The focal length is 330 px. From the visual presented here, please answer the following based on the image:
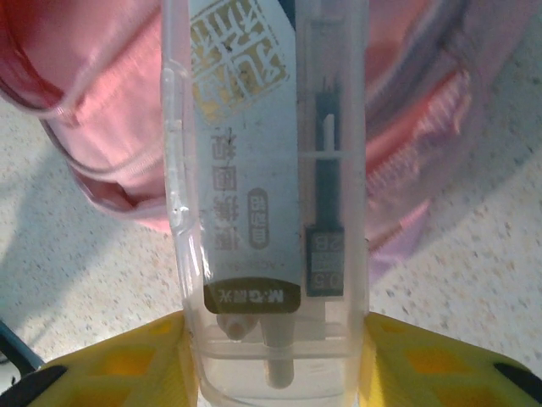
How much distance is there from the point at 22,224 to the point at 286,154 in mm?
368

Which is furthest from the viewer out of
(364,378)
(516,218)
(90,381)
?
(516,218)

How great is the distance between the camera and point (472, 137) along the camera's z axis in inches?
6.73

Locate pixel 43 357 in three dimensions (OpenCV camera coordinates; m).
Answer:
(-0.231, 0.152, 0.331)

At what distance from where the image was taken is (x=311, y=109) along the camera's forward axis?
0.082 meters

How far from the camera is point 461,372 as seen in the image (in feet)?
0.200

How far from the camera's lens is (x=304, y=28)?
0.259 ft

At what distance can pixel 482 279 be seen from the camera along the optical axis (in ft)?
0.564

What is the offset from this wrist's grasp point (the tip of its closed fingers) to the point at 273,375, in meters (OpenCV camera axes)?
(-0.001, 0.013, 0.000)

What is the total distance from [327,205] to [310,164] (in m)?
0.012

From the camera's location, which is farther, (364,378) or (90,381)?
(364,378)

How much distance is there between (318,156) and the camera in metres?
0.084

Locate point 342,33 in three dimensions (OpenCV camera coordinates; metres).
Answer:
(0.017, -0.043, 0.081)

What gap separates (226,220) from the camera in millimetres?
86

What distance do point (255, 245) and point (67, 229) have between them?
0.958 feet

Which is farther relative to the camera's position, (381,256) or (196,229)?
(381,256)

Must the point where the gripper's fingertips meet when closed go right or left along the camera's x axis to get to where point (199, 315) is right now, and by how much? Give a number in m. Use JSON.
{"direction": "left", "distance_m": 0.022}

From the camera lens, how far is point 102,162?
7.01 inches

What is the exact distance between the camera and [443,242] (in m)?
0.179

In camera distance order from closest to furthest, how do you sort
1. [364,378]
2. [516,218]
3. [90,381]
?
[90,381]
[364,378]
[516,218]

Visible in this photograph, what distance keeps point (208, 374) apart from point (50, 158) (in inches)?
12.25

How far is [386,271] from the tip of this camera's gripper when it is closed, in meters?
0.118

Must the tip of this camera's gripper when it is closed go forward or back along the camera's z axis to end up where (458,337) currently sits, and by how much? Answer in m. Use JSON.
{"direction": "forward", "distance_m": 0.084}

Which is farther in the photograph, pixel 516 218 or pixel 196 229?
pixel 516 218

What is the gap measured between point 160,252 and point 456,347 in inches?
9.11

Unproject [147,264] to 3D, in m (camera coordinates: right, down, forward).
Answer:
(-0.101, 0.047, 0.268)

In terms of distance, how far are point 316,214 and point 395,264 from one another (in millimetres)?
123
